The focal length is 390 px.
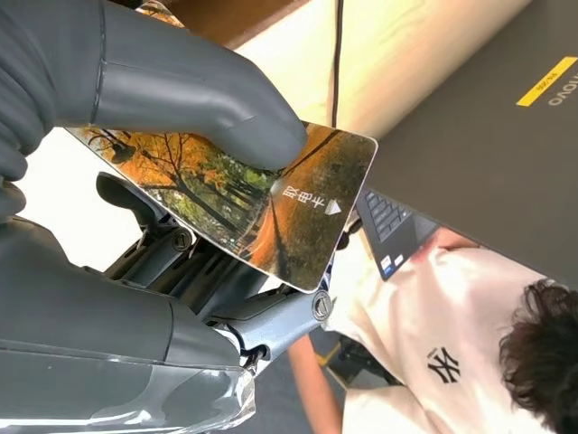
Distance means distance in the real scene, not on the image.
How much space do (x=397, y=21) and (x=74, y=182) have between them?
31.6cm

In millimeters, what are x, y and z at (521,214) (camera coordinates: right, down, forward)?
(171, -2, 281)

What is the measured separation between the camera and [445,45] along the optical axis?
42.7 centimetres

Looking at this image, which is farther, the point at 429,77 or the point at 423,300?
the point at 423,300

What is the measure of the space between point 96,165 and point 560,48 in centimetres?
44.5

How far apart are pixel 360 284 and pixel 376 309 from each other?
68 mm

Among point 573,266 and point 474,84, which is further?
point 474,84

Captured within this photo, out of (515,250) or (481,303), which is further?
(481,303)

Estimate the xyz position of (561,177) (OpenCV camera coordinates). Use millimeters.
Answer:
(204, -29, 285)

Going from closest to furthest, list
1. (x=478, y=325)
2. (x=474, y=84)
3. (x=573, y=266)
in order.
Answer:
(x=573, y=266) → (x=474, y=84) → (x=478, y=325)

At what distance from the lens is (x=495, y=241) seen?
27.6 centimetres

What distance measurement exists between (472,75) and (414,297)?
557 mm

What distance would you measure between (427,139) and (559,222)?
161 millimetres

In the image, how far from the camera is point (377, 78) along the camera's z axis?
392mm

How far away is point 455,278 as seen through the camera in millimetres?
831

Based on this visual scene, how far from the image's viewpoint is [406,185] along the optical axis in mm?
364

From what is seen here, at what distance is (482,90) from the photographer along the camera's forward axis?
1.318 ft

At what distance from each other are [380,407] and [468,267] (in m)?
0.346

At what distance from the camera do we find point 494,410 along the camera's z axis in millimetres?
650

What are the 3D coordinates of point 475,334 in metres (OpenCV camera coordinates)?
(0.362, 0.227, 0.740)

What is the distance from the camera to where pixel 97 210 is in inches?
11.25

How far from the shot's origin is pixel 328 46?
0.337m

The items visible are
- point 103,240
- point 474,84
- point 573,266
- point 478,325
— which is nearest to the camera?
point 573,266
